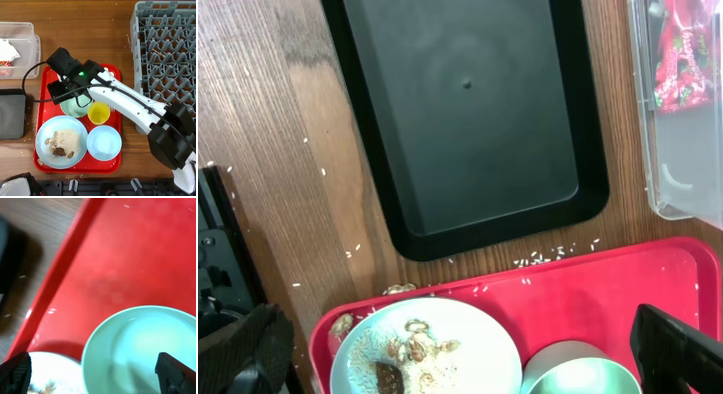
Operator: To center the gripper on the pale blue plate near <155, 347>, go left or right? Tell me briefly.
Robot: right
Operator: Approach-axis distance from fingertips to the pale blue plate near <155, 347>, please. Tell me briefly.
Robot: 2.8in from the fingertips.
